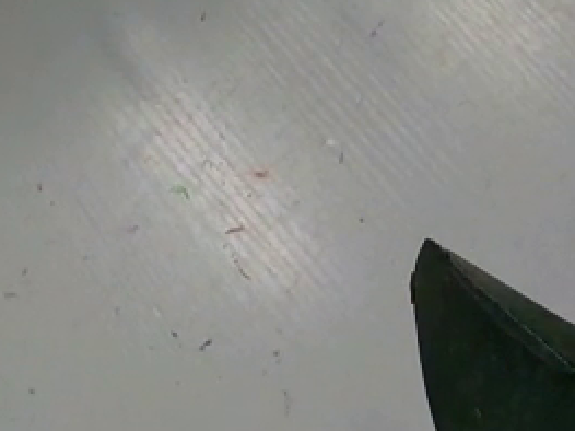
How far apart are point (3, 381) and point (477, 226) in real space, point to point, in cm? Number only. 24.1
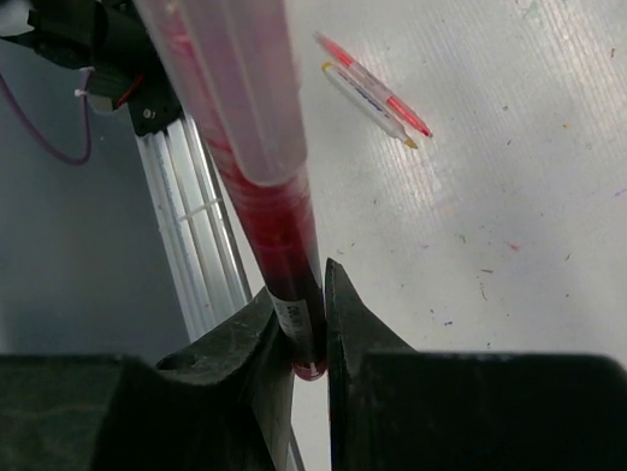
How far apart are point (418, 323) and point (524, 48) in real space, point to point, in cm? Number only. 22.6
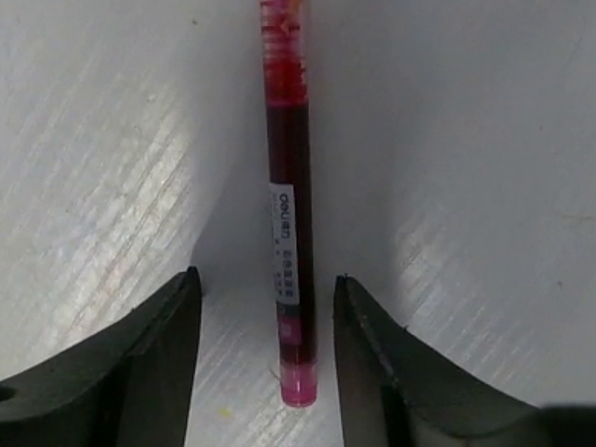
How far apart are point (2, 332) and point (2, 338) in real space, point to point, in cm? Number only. 0.2
